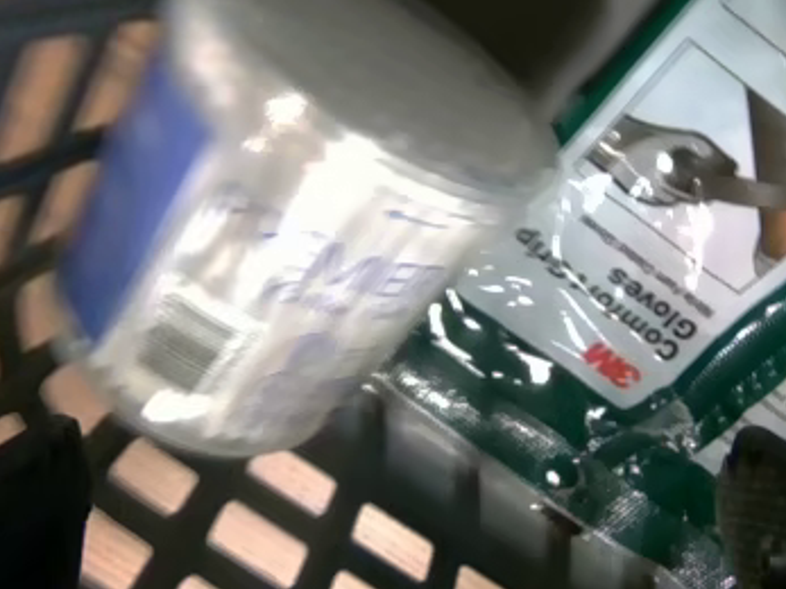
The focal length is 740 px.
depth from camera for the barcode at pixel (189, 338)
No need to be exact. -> 5 in
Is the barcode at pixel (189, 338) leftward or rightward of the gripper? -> Left
